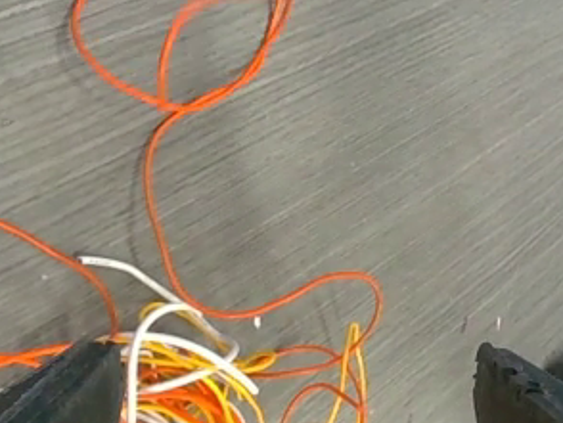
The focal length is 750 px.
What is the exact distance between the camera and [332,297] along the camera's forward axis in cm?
33.9

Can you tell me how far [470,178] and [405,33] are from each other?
0.092 m

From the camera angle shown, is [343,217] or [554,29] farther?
[554,29]

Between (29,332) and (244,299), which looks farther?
(244,299)

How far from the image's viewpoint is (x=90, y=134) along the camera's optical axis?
0.252m

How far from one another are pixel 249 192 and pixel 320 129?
0.044 m

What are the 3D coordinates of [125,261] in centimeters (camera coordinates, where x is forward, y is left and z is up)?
(26.7, 5.5, -1.8)

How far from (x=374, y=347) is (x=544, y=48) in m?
0.197

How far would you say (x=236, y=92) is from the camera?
0.944 feet

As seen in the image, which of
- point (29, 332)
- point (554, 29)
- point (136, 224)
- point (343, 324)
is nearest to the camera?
point (29, 332)

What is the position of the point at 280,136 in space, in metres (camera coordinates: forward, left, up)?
(0.305, 0.000, 0.030)

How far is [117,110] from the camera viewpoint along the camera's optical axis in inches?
10.14

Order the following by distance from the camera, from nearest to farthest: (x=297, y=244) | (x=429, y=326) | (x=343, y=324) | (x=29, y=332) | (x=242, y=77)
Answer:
(x=29, y=332) < (x=242, y=77) < (x=297, y=244) < (x=343, y=324) < (x=429, y=326)

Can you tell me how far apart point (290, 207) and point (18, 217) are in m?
0.114

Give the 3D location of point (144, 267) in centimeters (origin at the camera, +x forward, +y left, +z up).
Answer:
(27.3, 4.9, -2.0)

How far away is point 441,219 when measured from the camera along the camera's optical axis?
0.384 meters

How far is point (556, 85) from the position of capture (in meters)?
0.436

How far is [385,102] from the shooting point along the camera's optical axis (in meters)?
0.343

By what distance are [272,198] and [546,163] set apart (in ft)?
0.691

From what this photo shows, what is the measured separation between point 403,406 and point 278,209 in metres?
0.143

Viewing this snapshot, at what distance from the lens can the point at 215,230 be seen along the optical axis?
0.954 ft

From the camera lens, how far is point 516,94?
1.348 feet

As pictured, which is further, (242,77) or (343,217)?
(343,217)
